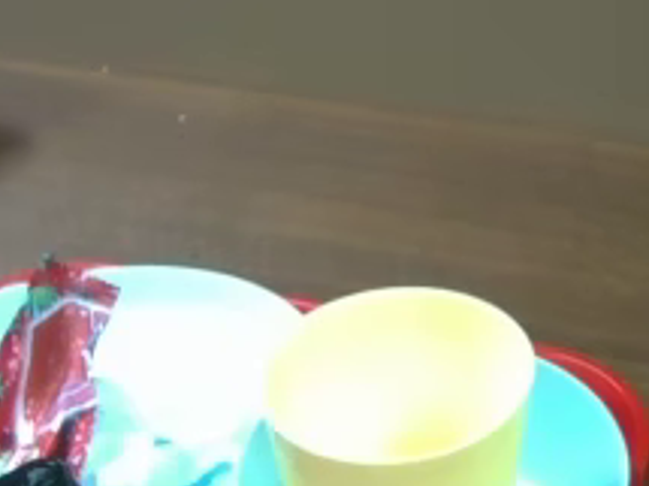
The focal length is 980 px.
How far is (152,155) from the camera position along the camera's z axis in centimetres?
63.3

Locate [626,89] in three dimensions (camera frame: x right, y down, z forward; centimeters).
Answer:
(19.0, -9.7, 59.4)

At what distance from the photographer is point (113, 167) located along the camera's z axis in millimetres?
623

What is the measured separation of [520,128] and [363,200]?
13.8 centimetres

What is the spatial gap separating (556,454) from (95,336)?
0.169m

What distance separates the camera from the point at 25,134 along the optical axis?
0.670 m

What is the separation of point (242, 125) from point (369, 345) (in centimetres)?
37.7

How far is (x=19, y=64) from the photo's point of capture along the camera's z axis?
0.781 m

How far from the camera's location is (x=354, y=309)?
0.310 metres

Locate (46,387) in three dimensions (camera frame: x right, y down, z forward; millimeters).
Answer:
(-89, 47, 364)

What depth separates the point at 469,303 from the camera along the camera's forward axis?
0.306 meters

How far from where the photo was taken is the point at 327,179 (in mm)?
589

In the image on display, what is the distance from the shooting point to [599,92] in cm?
60.4

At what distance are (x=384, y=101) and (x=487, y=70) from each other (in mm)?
79

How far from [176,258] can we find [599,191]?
23.4 cm

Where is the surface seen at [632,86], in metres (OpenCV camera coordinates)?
(0.193, -0.099, 0.592)

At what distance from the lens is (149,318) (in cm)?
45.7
